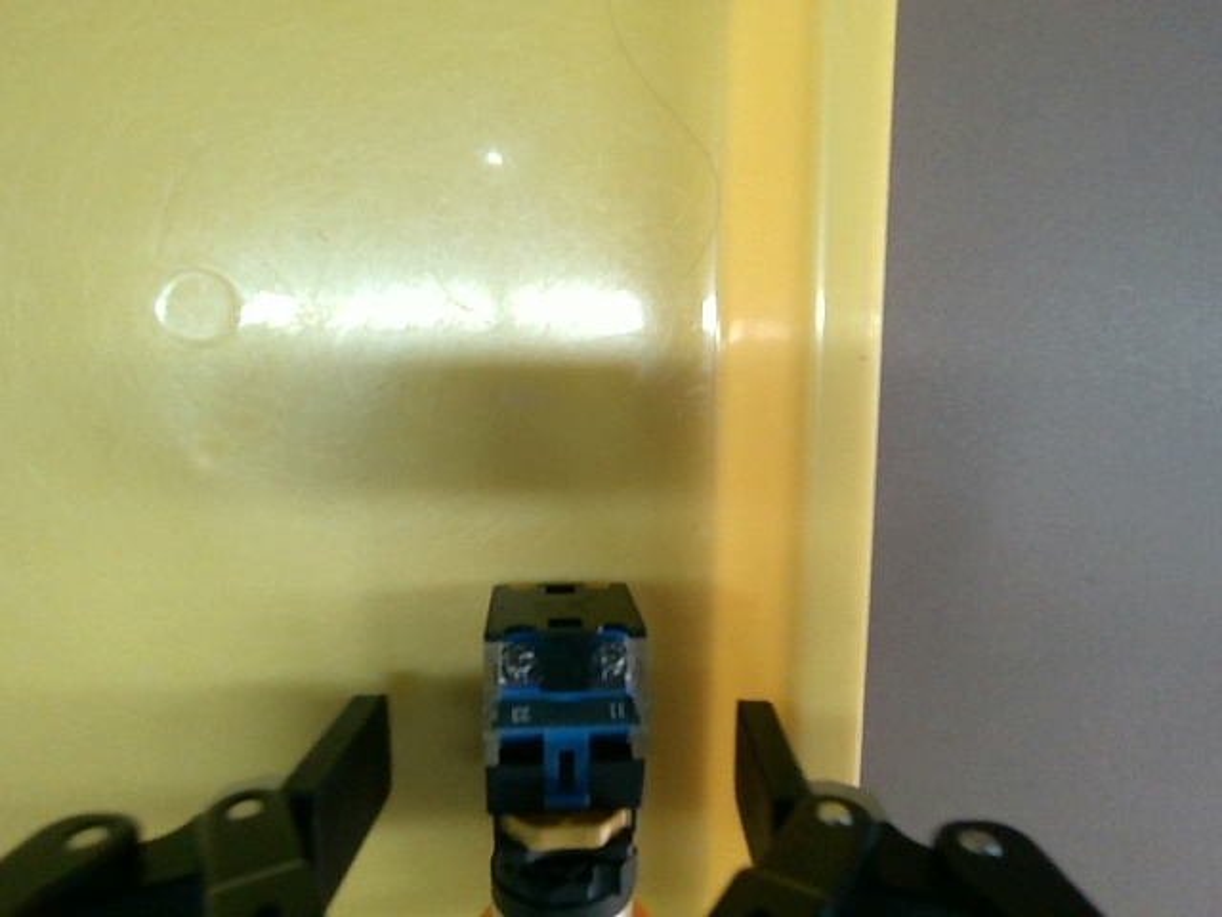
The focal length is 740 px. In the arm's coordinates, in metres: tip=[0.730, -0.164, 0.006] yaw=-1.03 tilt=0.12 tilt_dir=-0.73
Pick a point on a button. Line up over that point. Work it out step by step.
Button: pixel (564, 713)
Going straight down, the gripper lands at: (567, 730)
Error right in the picture ≈ -0.002 m
Error up in the picture ≈ 0.016 m
Picture right, in the arm's axes = (cos(yaw), sin(yaw)) = (cos(-1.03), sin(-1.03)) = (0.515, -0.857)
Picture up, in the arm's axes = (-sin(yaw), cos(yaw)) = (0.857, 0.515)
Move = error right * picture right + error up * picture up = -0.002 * (0.515, -0.857) + 0.016 * (0.857, 0.515) = (0.013, 0.010) m
Goal = tip + move = (0.730, -0.164) + (0.013, 0.010) = (0.743, -0.154) m
Length of the move = sqrt(0.013^2 + 0.010^2) = 0.016 m
Lined up already (within 0.02 m)? 0.016 < 0.02, so yes
